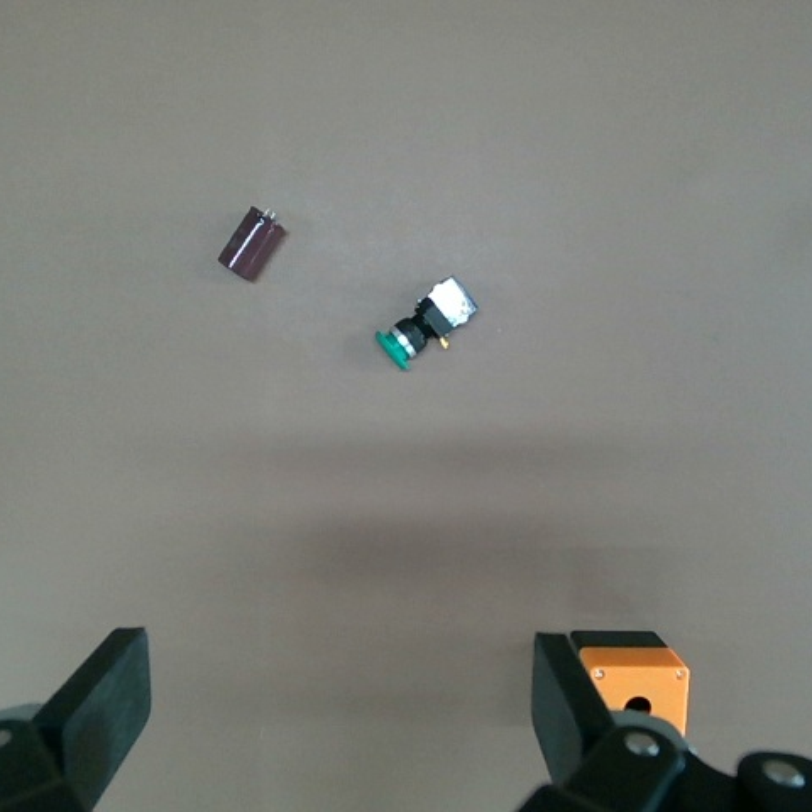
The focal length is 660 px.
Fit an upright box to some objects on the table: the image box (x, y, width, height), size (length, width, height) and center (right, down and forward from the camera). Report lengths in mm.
1. dark brown cylindrical capacitor: [218, 206, 68, 75], [54, 32, 24], [-120, -129, 518] mm

